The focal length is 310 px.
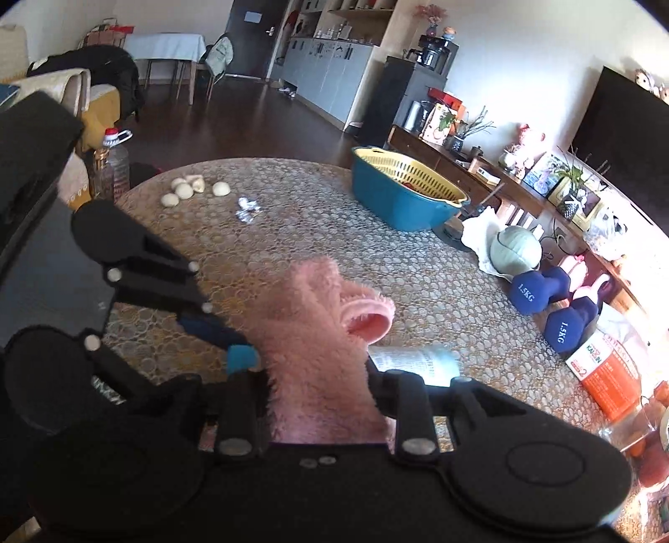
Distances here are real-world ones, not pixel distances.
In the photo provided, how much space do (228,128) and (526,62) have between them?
234.3 cm

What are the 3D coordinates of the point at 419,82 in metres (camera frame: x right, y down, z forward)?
(0.712, -1.620, 2.014)

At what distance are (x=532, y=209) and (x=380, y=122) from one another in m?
1.50

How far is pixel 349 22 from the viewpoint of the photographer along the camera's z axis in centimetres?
275.8

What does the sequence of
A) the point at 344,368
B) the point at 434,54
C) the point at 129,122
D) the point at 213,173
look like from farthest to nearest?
the point at 434,54 > the point at 129,122 > the point at 213,173 > the point at 344,368

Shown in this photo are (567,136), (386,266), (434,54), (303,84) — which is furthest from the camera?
(303,84)

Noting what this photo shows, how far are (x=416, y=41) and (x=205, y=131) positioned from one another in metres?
2.07

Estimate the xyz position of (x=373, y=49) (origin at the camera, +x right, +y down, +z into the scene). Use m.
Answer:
(0.409, -2.212, 2.280)

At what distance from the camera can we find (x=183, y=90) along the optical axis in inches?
111.79

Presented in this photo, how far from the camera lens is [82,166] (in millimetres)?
606

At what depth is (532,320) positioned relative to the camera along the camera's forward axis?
39.4 cm

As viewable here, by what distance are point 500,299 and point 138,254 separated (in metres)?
0.44

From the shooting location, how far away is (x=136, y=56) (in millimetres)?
1808

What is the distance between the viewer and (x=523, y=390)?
0.28m

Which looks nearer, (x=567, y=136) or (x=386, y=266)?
(x=386, y=266)

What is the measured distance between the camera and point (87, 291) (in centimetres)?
11.6

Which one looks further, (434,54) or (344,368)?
(434,54)

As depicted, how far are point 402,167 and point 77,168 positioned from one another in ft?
2.69

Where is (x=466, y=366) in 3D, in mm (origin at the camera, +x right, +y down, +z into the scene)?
(139, 81, 287)

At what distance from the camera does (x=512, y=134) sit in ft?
5.51

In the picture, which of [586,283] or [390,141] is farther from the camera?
[390,141]

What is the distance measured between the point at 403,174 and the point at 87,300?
0.53 metres

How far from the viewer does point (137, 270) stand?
0.15 meters
